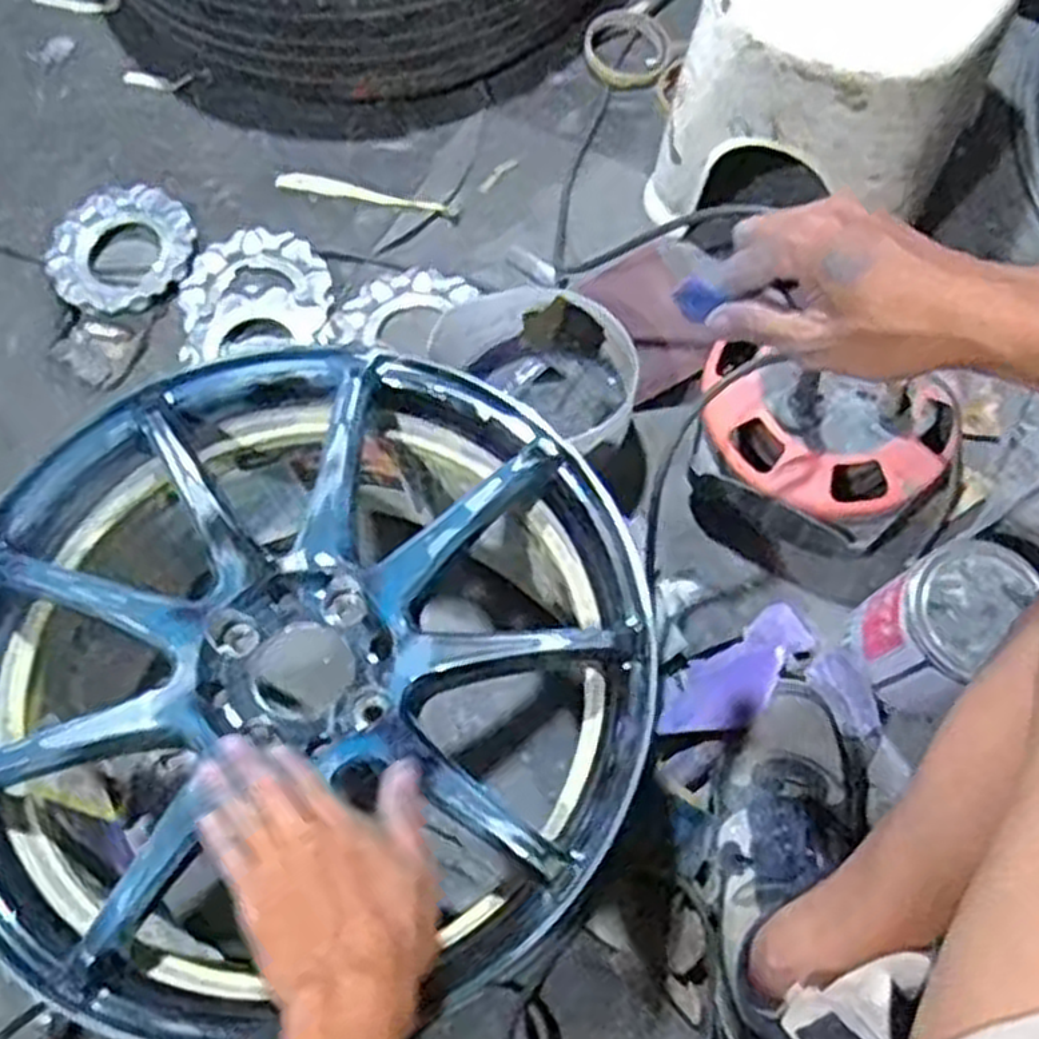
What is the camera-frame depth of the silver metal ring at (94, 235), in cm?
95.0
